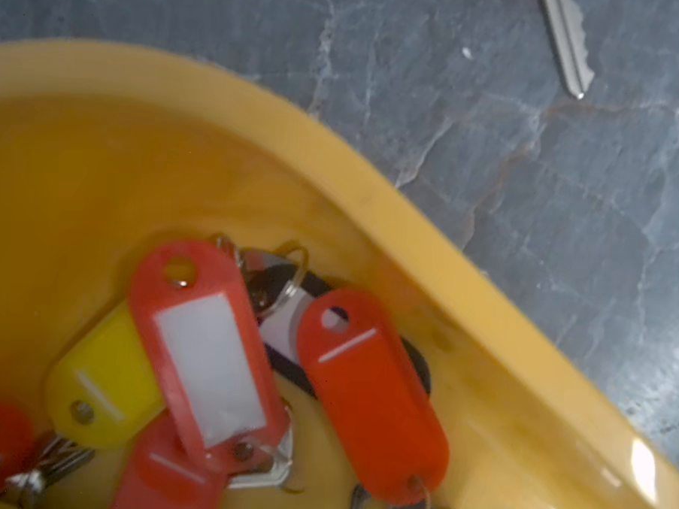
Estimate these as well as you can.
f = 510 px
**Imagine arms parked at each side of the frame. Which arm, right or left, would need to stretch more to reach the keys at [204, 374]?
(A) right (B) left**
A

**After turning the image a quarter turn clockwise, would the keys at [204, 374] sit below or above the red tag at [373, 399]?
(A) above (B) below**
A

